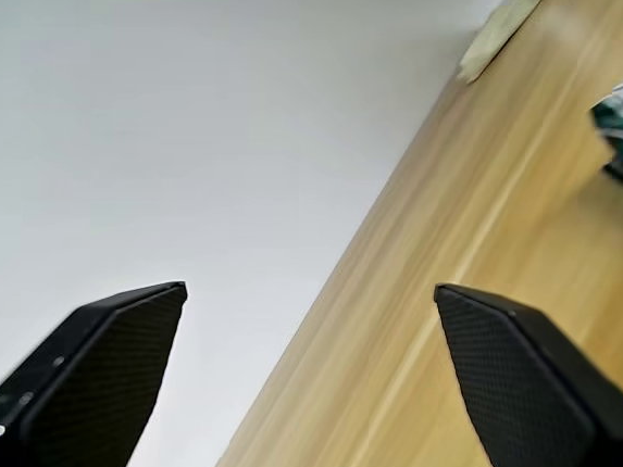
Give me the direct distance from point (x=123, y=177) to point (x=372, y=279).
1) 193 millimetres
2) 420 millimetres
3) 88 millimetres
Answer:
2) 420 millimetres
I want to know how far point (x=96, y=312) is from the camera.
1) 64 millimetres
2) 30 millimetres
3) 135 millimetres
4) 14 millimetres
Answer:
1) 64 millimetres
Please compute the straight-line distance between point (x=128, y=167) and point (x=36, y=159).
1) 72 millimetres
2) 231 millimetres
3) 414 millimetres
4) 128 millimetres
Answer:
4) 128 millimetres
What distance separates point (x=36, y=159) from the camera?
1) 332 millimetres
2) 497 millimetres
Answer:
2) 497 millimetres
Which is the closer of the two, point (x=128, y=167) or point (x=363, y=381)?
1) point (x=128, y=167)
2) point (x=363, y=381)
Answer:
2) point (x=363, y=381)
distance from camera to point (x=372, y=279)?
1) 451 millimetres
2) 282 millimetres
3) 177 millimetres
4) 719 millimetres
Answer:
1) 451 millimetres
Camera-to-point (x=162, y=147) range?
1) 1160 millimetres
2) 556 millimetres
Answer:
2) 556 millimetres
